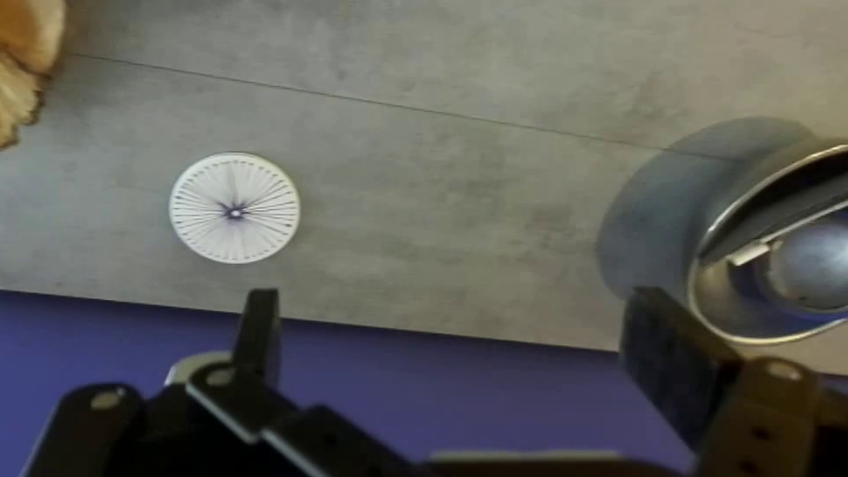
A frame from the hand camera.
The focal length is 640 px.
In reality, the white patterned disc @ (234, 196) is 10.6 centimeters wide.
